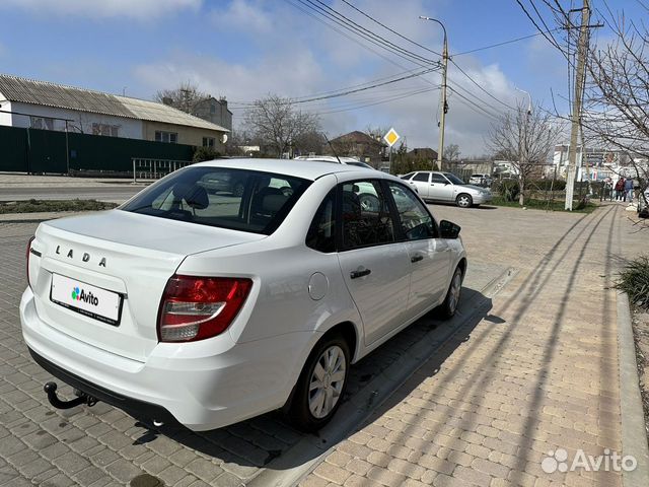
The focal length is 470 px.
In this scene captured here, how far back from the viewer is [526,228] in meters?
15.3

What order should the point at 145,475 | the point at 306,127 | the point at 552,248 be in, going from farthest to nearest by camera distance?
the point at 306,127 > the point at 552,248 > the point at 145,475

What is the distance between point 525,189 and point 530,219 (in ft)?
31.3

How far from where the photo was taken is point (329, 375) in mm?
3041

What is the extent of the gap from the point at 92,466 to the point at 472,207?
21800mm

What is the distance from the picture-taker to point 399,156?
34.6 metres

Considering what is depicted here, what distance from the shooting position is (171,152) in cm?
3275

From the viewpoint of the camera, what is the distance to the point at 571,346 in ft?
16.0

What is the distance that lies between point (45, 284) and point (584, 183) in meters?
38.0

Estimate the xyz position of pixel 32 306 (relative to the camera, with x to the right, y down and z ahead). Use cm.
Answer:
(-179, 39, 290)

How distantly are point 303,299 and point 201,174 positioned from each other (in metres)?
1.50

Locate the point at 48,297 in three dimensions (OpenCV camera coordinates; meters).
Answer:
(-1.59, 0.31, 2.72)

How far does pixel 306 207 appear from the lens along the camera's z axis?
2938mm

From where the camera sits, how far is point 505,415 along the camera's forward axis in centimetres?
342

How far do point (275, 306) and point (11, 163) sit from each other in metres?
28.4

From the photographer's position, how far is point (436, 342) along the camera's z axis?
479 centimetres

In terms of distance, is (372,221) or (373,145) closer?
(372,221)

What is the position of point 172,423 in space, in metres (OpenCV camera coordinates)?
(-0.74, 0.88, 2.29)

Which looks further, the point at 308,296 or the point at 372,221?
the point at 372,221

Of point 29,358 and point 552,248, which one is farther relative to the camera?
point 552,248

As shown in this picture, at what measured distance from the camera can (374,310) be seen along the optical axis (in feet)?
11.2

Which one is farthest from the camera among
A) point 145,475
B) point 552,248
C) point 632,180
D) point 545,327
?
point 552,248

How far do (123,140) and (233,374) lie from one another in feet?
100
